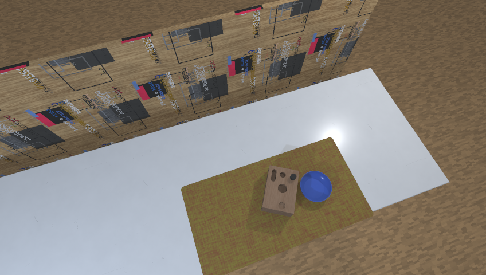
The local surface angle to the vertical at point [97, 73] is 0°.
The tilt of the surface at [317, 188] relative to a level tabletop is 0°.
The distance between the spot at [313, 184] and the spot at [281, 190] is 5 inches.
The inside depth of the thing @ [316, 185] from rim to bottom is 1 inch.
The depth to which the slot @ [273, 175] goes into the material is 1 inch.
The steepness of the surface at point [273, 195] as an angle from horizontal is 0°.
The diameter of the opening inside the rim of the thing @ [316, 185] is 4 inches.
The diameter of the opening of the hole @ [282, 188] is 1 inch.
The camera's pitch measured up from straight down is 25°.
